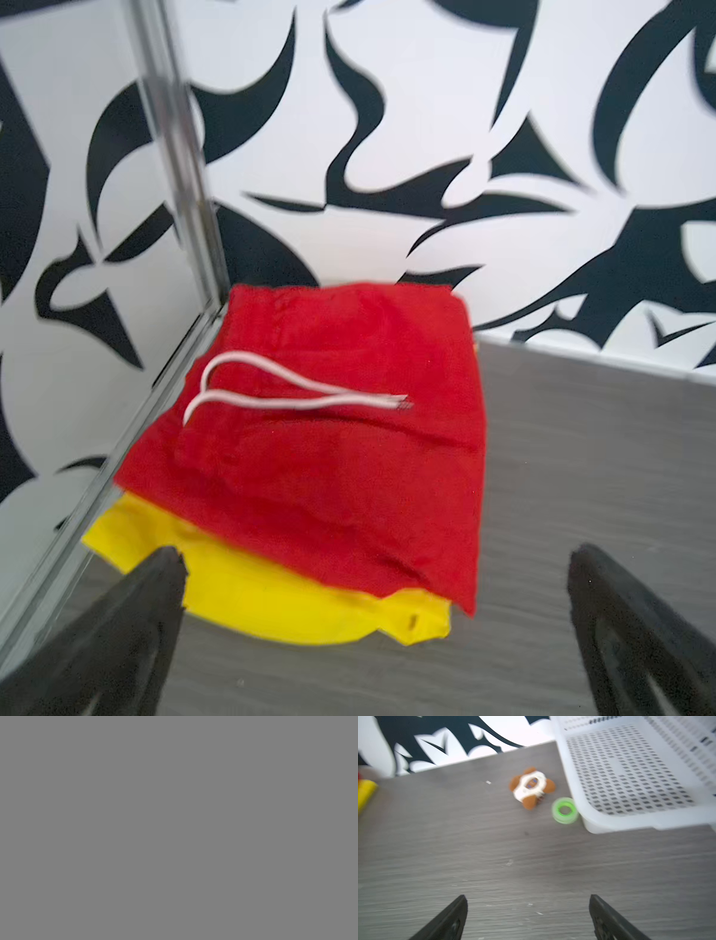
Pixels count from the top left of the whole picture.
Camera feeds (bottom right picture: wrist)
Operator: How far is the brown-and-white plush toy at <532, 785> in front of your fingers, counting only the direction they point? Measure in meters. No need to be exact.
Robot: The approach-axis offset between the TCP and the brown-and-white plush toy at <532, 785> is 0.20 m.
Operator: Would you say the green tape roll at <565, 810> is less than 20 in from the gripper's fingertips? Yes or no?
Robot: yes
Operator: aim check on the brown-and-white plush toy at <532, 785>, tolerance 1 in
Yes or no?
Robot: no
